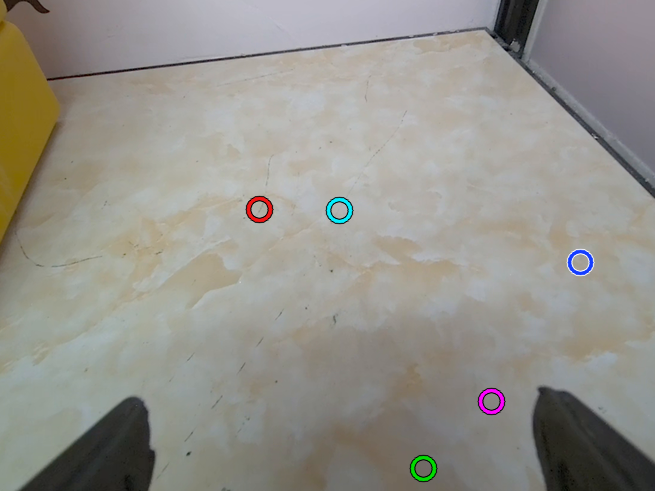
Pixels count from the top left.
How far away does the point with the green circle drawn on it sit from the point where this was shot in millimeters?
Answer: 181
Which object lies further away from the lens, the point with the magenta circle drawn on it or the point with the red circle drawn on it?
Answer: point with the red circle drawn on it
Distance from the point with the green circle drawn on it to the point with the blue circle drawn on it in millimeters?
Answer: 148
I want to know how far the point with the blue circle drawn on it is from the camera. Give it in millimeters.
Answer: 239
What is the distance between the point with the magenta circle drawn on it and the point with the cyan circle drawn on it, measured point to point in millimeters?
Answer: 133
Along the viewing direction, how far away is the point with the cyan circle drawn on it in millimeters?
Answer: 266
